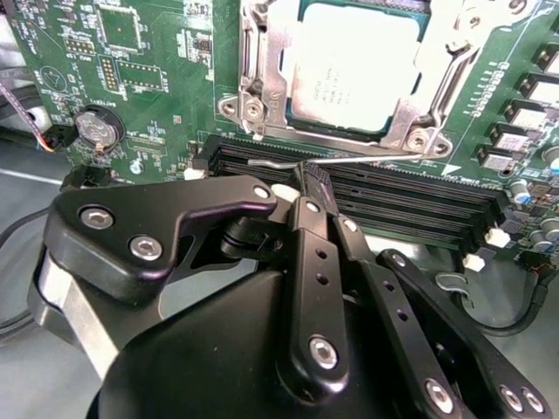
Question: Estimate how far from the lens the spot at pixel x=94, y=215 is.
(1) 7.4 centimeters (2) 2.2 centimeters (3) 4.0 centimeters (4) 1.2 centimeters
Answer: (1)

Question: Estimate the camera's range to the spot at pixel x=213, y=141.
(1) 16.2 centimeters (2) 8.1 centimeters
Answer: (1)

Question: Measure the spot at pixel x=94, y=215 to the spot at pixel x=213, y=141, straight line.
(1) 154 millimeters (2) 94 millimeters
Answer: (2)

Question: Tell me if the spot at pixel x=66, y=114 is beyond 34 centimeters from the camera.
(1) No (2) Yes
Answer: (1)

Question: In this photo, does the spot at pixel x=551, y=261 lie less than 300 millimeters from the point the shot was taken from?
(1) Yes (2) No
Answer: (1)

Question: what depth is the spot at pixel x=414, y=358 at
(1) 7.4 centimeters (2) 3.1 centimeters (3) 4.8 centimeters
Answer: (1)

